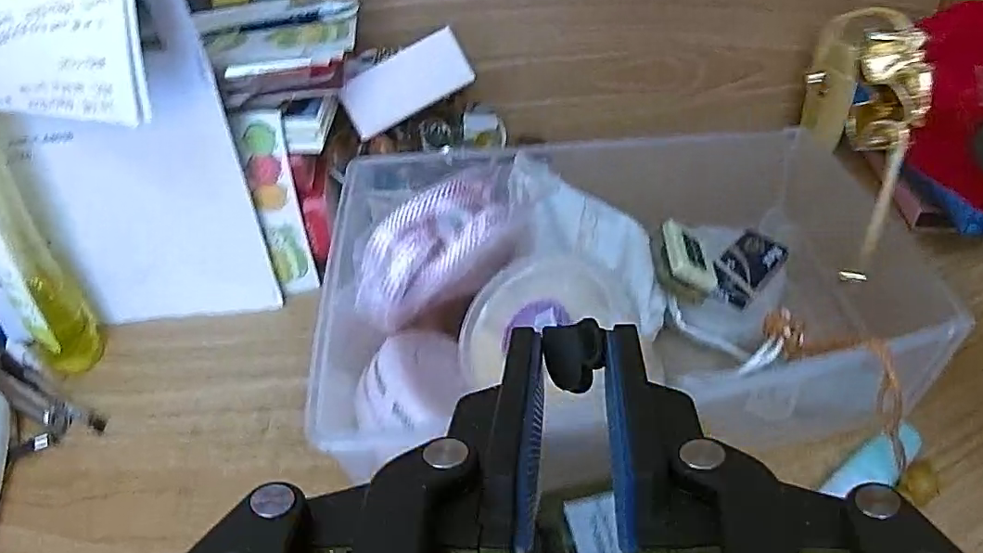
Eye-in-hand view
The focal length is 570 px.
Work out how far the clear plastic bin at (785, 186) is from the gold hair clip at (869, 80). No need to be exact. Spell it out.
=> Eighteen centimetres.
